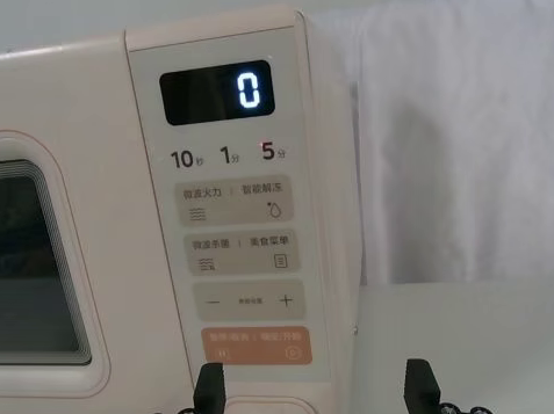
Operator: At what distance from the camera does pixel (535, 136) appear, in centimetres? Just the number.
Robot: 50.5
Operator: control panel visible? Write 1 for yes and 0 for no.
Robot: 1
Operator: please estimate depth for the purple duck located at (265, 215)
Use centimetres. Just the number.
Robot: No purple duck in this image.
Operator: What's the depth to pixel (87, 399), in centimetres? Just the number.
Robot: 27.5
